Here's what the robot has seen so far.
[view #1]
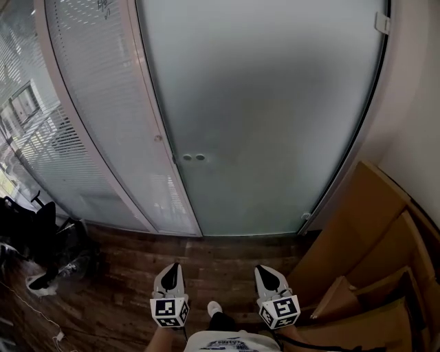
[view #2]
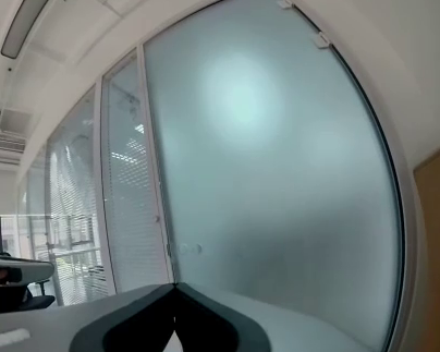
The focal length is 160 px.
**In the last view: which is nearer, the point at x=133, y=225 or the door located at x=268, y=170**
the door located at x=268, y=170

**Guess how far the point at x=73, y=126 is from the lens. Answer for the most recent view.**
100.6 cm

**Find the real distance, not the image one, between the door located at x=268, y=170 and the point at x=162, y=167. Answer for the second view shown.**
42.3 cm

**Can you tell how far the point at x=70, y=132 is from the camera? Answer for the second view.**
101.1 cm

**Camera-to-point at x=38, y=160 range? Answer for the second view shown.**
124.1 cm

